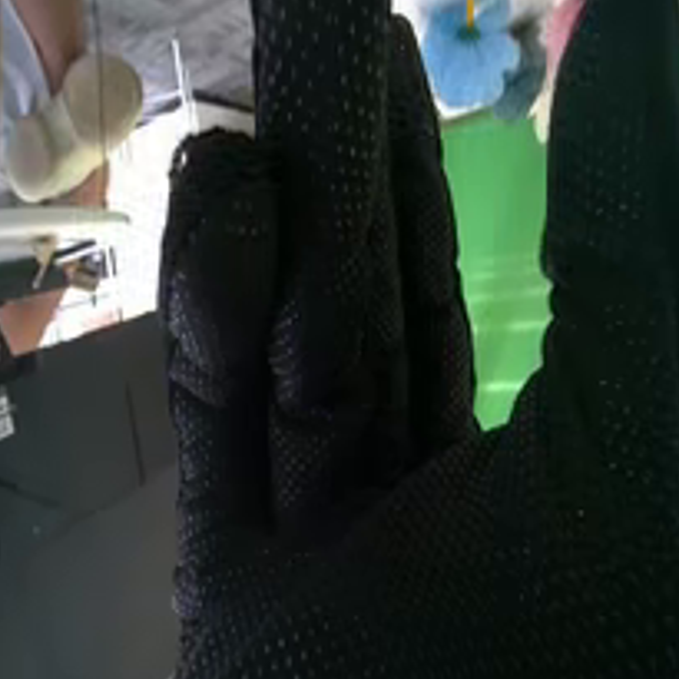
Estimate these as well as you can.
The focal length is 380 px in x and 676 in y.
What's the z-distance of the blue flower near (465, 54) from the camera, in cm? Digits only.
20.0
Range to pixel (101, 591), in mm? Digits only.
548
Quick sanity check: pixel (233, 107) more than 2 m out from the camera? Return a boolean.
true
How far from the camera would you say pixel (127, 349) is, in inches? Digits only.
23.7
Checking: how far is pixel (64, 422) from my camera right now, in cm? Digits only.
52.7
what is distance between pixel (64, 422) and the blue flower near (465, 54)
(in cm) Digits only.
58.4
